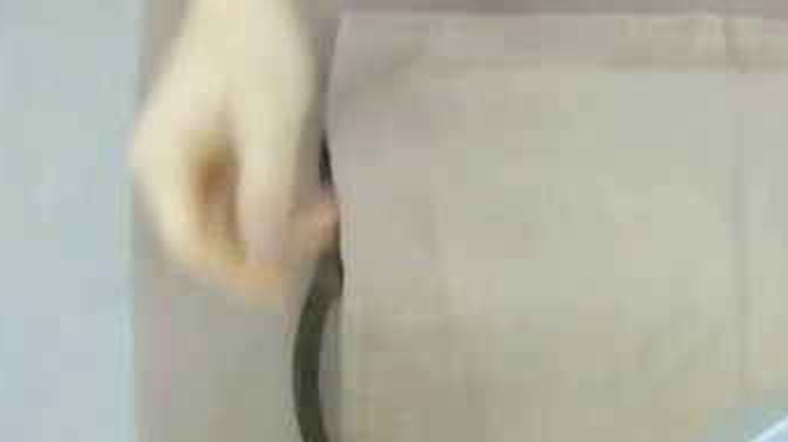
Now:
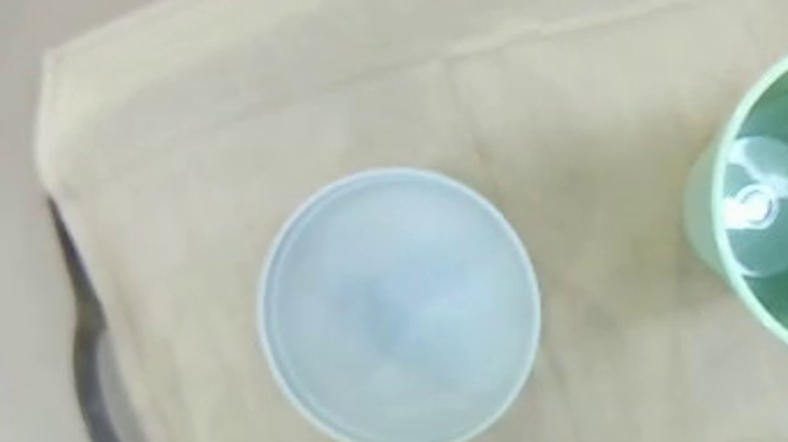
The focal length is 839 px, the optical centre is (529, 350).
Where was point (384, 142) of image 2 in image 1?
[665, 223]
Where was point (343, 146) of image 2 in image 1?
[628, 214]
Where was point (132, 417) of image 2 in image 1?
[334, 392]
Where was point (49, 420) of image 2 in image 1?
[239, 367]
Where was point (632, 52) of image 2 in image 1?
out of view
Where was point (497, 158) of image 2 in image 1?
[752, 269]
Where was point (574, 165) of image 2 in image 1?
out of view
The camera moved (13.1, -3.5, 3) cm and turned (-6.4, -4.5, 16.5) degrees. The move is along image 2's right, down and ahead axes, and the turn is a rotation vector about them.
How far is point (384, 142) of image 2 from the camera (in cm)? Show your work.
In image 1: (665, 223)
Lens distortion: small
With the camera's turn undone = (665, 223) rotated by (6.4, 4.5, -16.5) degrees = (680, 79)
Parallax in x = 680 - 384 = 296 px
Pixels from centre = 680 - 529 = 151 px
Depth = (focal length * move right - pixels from centre * move ahead) / parallax = (839 * 13.1 - 151 * 3) / 296 = (10990.9 - 453) / 296 = 10537.9 / 296 = 35.6 cm
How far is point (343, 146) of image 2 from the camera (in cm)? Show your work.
In image 1: (628, 214)
Lens distortion: small
With the camera's turn undone = (628, 214) rotated by (6.4, 4.5, -16.5) degrees = (640, 82)
Parallax in x = 640 - 343 = 297 px
Pixels from centre = 640 - 529 = 111 px
Depth = (focal length * move right - pixels from centre * move ahead) / parallax = (839 * 13.1 - 111 * 3) / 297 = (10990.9 - 333) / 297 = 10657.9 / 297 = 35.9 cm
